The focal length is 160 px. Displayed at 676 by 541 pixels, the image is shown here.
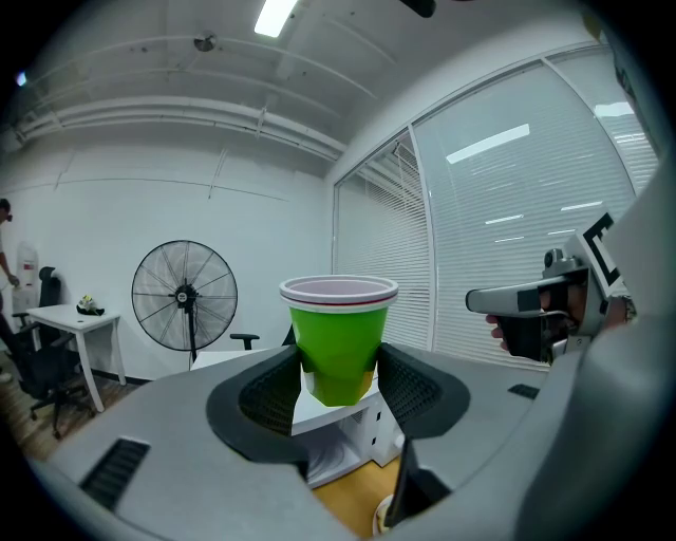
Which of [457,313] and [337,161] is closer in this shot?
[457,313]

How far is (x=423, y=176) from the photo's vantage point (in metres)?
0.96

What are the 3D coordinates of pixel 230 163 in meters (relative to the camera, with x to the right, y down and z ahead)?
(-1.364, -1.314, 1.609)

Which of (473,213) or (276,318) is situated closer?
(473,213)

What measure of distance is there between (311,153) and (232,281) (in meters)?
2.32

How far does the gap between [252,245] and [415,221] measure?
1.68 m

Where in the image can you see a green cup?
(338, 344)

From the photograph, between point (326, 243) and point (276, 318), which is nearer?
point (276, 318)

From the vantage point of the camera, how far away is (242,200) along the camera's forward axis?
1686mm

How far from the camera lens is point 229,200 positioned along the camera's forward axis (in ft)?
5.26

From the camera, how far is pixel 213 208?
59.07 inches

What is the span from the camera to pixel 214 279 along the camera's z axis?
1071 millimetres

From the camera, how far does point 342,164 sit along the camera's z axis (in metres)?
1.92

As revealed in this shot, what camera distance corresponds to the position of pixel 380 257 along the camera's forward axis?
130.3cm

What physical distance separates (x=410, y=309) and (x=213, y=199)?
7.413ft

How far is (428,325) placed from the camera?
0.89 metres

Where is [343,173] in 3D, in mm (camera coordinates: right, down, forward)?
(81, -1152, 1836)

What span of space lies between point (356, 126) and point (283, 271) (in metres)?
2.12
